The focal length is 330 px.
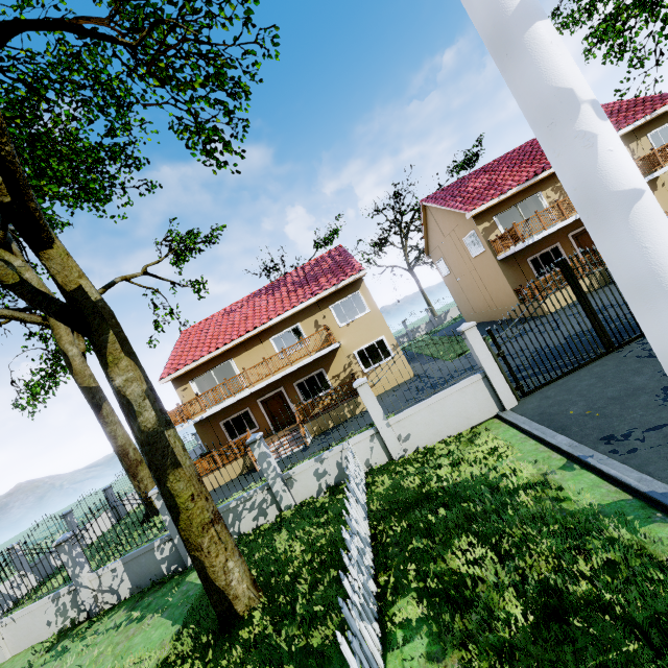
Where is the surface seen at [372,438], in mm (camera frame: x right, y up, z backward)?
(1059, -2915, -9281)

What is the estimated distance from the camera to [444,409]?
9180mm

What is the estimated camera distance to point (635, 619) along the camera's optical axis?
3.19m

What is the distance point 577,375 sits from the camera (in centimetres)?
877

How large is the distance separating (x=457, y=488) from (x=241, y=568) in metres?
4.27

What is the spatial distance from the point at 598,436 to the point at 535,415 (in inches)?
73.1

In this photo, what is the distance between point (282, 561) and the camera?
267 inches

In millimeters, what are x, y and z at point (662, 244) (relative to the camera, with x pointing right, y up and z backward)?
(1289, 350, -1312)

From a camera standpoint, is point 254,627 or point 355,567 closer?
point 355,567

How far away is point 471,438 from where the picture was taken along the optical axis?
838 centimetres

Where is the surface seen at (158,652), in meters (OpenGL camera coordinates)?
(-3.26, -5.91, -6.19)

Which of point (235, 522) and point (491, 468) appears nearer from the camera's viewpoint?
point (491, 468)

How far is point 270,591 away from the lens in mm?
6180

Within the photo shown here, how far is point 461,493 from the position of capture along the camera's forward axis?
629 cm

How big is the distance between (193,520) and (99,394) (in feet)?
52.6

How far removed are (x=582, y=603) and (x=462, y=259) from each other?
22.3 meters

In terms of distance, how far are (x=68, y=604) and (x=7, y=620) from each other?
1915 millimetres

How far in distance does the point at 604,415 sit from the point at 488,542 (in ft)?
12.3

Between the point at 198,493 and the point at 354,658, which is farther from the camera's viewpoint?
the point at 198,493

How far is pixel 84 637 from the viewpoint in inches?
330

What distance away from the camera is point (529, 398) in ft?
29.3

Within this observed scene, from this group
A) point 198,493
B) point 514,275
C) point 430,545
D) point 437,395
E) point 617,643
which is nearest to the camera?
point 617,643

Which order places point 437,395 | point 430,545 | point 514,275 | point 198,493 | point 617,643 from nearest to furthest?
point 617,643 < point 430,545 < point 198,493 < point 437,395 < point 514,275
